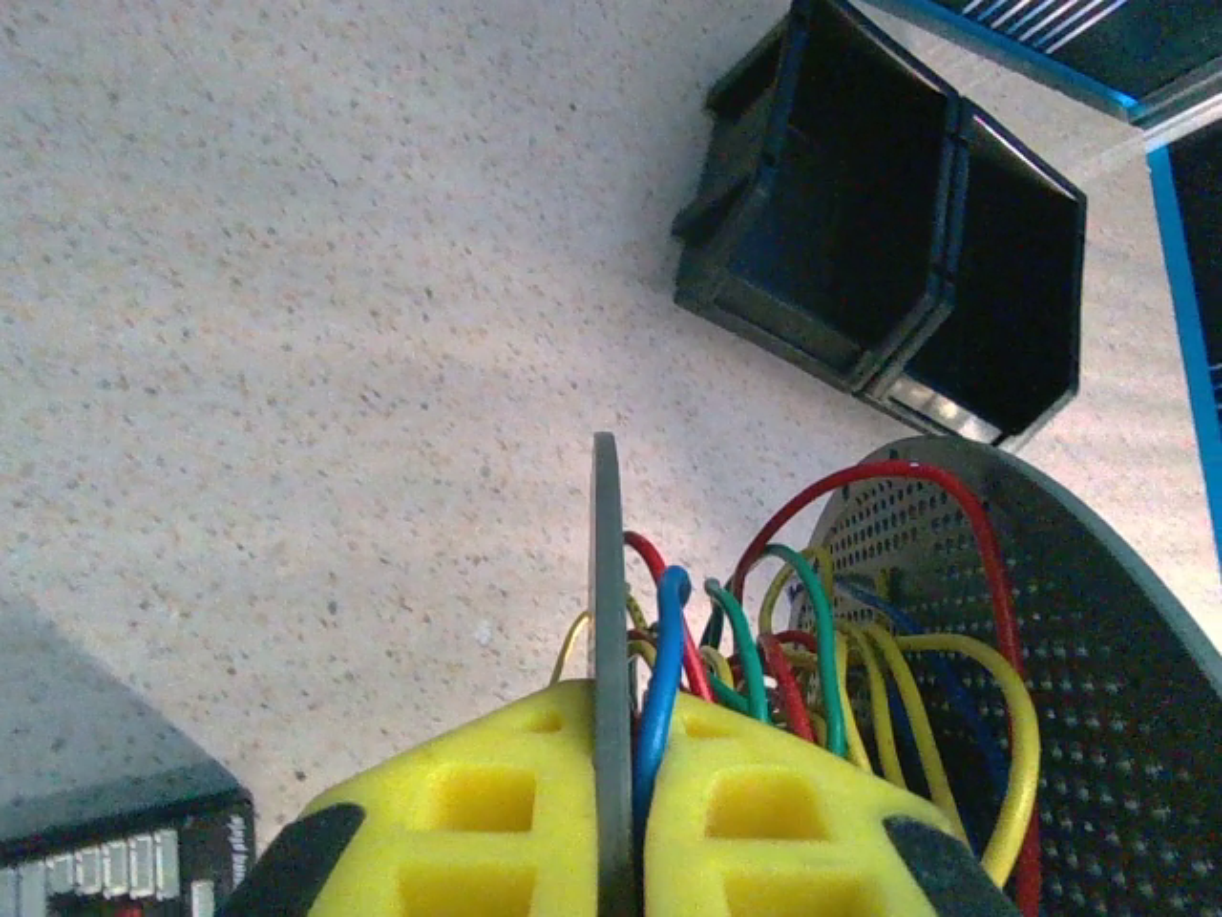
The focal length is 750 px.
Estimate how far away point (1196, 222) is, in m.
0.706
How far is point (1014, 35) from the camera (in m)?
0.622
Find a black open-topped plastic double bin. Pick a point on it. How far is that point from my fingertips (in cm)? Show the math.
Where the fingertips would meet: at (621, 730), depth ≈ 9.3 cm
Black open-topped plastic double bin: at (871, 230), depth ≈ 43.1 cm
Forward = object depth - fingertip depth = 43.1 - 9.3 = 33.8 cm
Right of the fingertips ≈ 15.1 cm
Down from the fingertips ≈ -16.7 cm
Straight-line distance = sqrt(forward^2 + right^2 + down^2) = sqrt(33.8^2 + 15.1^2 + (-16.7)^2) = 40.6 cm
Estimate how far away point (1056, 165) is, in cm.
60.8
